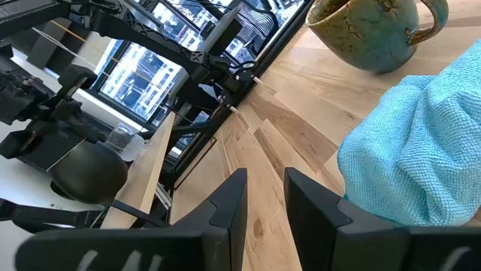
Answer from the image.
Question: In an unaltered print of this photo, which half, right or left, should you tell a friend to check for the green-lined dark mug? Answer in JSON.
Answer: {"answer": "right"}

Question: Would an arrow drawn from the gripper pointing toward the handle aim to the right or left? Answer in JSON.
Answer: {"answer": "right"}

Question: Is the claim 'the handle is not on the right side of the photo' correct? Answer in JSON.
Answer: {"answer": "no"}

